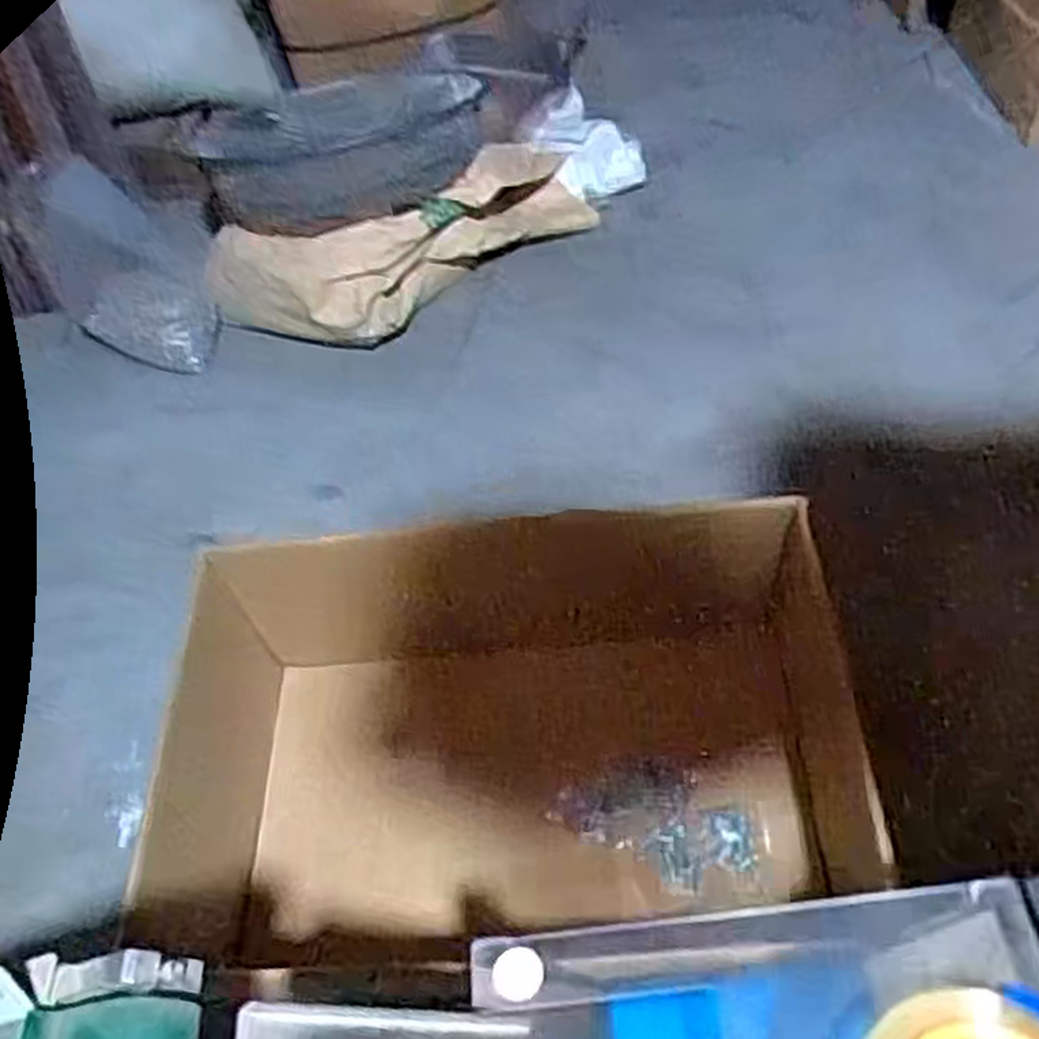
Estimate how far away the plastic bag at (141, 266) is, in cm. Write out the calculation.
Opposite edges: (41, 222), (220, 323)
Real size ≈ 26.2 cm
Apparent size = √((220 - 41)² + (323 - 222)²) = 206 px
Focal length ≈ 990 px
Distance from the camera = focal length · real size / apparent size = 990 · 26.2 / 206 = 125.9 cm
